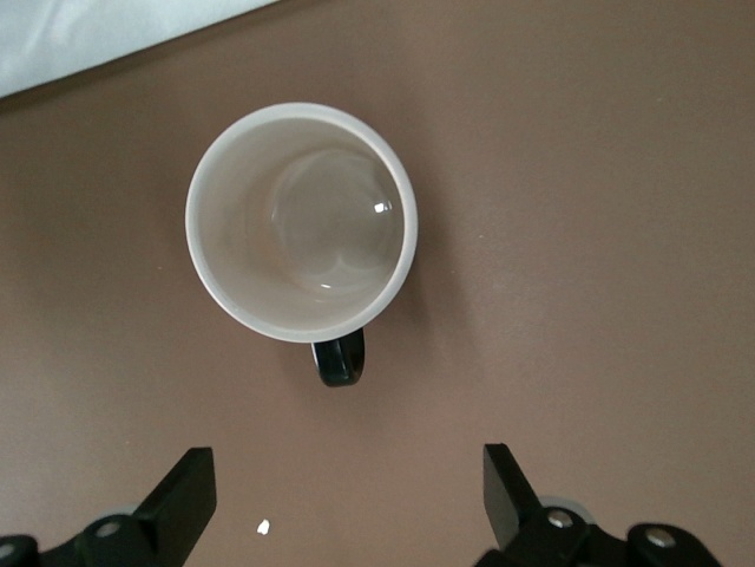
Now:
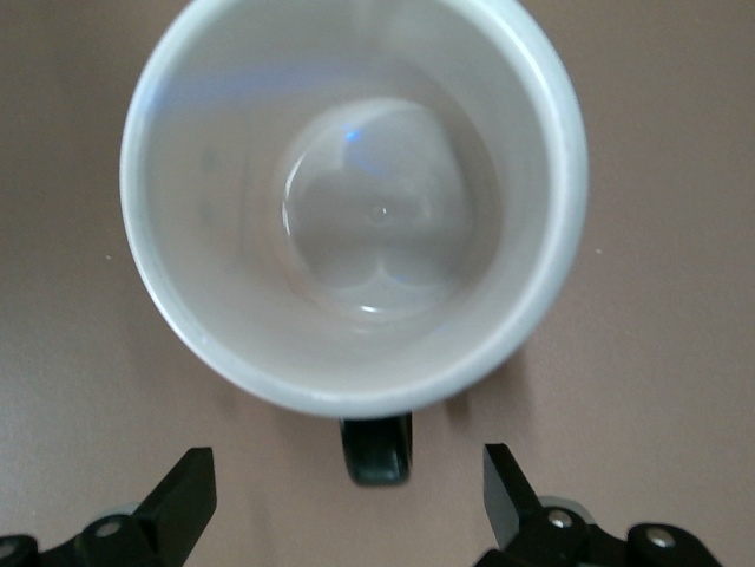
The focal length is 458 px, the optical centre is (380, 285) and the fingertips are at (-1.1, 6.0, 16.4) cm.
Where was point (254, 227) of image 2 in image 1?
[255, 243]
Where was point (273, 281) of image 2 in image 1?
[271, 276]
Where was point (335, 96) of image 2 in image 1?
[296, 154]
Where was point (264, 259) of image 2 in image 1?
[264, 262]
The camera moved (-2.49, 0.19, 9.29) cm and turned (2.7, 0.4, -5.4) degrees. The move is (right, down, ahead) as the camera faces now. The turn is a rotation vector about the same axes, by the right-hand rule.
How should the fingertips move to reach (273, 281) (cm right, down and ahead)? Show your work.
Match in image 1: (271, 276)
Lens distortion: small
With the camera's turn undone = (271, 276) rotated by (-2.7, -0.4, 5.4) degrees = (268, 287)
Parallax in y = 287 - 281 = 6 px, too small to triangulate
Estimated depth ~ 16.0 cm
Right of the camera = (x - centre x) * depth / focal length = (273 - 380) * 16.0 / 458 = -3.7 cm
Down from the camera = (y - centre y) * depth / focal length = (281 - 285) * 16.0 / 458 = -0.1 cm
Offset = (right, down, depth) - fingertips = (-3.7, -0.1, 16.0) - (-1.1, 6.0, 16.4) = (-2.6, -6.1, -0.4) cm
Would closing now pinch that exact spot? no
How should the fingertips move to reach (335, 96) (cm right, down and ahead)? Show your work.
Match in image 1: (296, 154)
Lens distortion: small
With the camera's turn undone = (296, 154) rotated by (-2.7, -0.4, 5.4) degrees = (305, 170)
Parallax in y = 170 - 96 = 74 px
Pixels from centre = 170 - 285 = -115 px
Depth = (focal length * move down - pixels from centre * move ahead) / parallax = (458 * 0.19 - (-115) * 9.29) / 74 = (87.02 - (-1068.35)) / 74 = 1155.37 / 74 = 15.6 cm
Right of the camera = (x - centre x) * depth / focal length = (335 - 380) * 15.6 / 458 = -1.5 cm
Down from the camera = (y - centre y) * depth / focal length = (96 - 285) * 15.6 / 458 = -6.4 cm
Offset = (right, down, depth) - fingertips = (-1.5, -6.4, 15.6) - (-1.1, 6.0, 16.4) = (-0.4, -12.4, -0.8) cm
Would closing now pinch that exact spot? no
